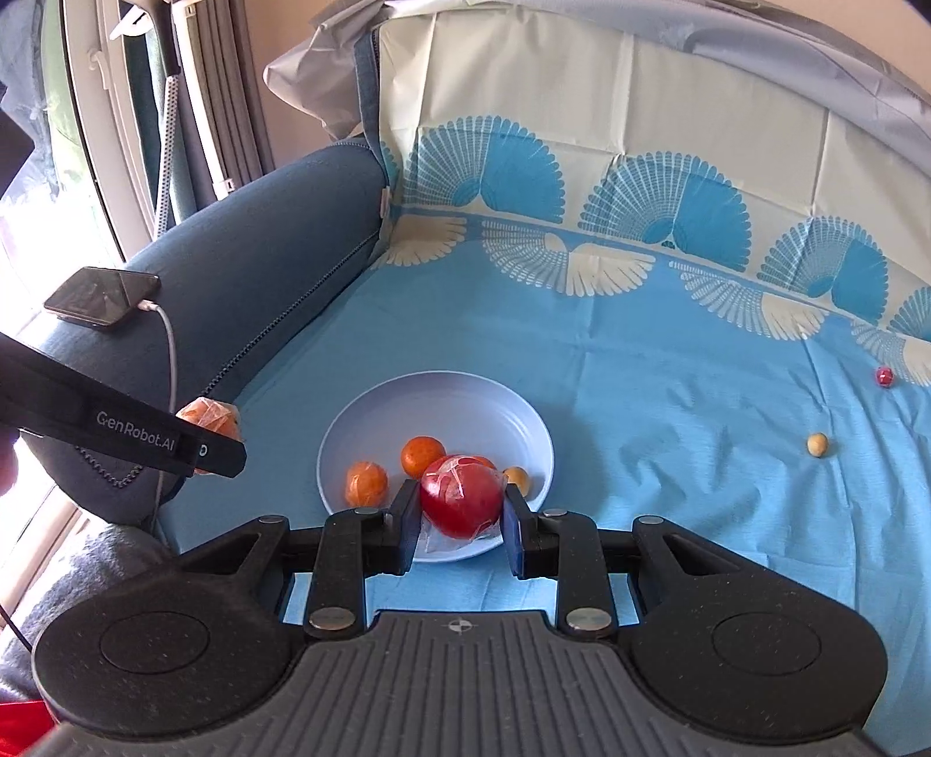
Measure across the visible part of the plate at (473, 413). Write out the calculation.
Physical size ≈ 19.7 cm
Opposite edges: (321, 443), (550, 439)
Apparent size = sqrt((550 - 321)^2 + (443 - 439)^2) = 229 px
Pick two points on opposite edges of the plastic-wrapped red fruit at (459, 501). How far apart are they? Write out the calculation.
Physical size ≈ 2.6 cm
Opposite edges: (454, 537), (467, 455)
Apparent size = sqrt((467 - 454)^2 + (537 - 455)^2) = 83 px
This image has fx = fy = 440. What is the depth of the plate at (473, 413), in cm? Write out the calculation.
Depth = focal length * physical size / apparent size = 440 * 19.7 / 229 = 37.9 cm
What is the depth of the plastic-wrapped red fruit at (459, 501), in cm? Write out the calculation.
Depth = focal length * physical size / apparent size = 440 * 2.6 / 83 = 13.8 cm
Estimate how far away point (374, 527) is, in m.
0.098
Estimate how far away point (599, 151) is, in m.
0.542
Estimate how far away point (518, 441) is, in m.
0.378
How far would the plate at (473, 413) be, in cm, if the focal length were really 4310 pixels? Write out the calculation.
Depth = focal length * physical size / apparent size = 4310 * 19.7 / 229 = 370.8 cm
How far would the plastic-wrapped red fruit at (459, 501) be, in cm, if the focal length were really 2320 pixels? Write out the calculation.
Depth = focal length * physical size / apparent size = 2320 * 2.6 / 83 = 72.7 cm
